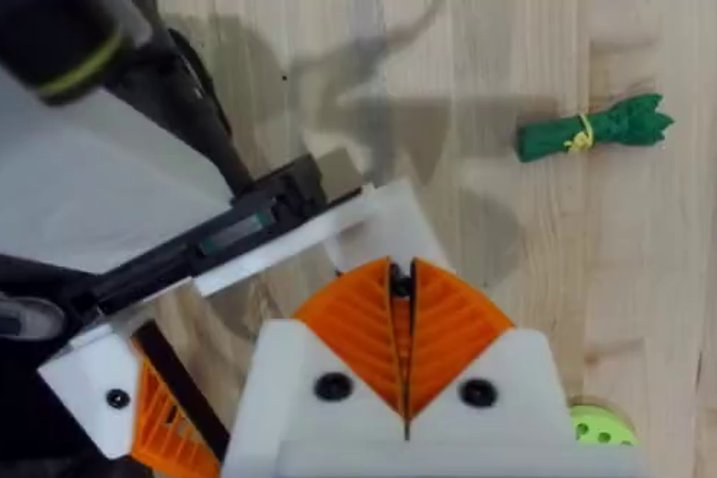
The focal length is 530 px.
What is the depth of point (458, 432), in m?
0.110
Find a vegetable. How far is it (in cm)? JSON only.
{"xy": [593, 128], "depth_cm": 35.2}
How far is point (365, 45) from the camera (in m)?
0.359
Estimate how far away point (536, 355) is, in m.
0.135
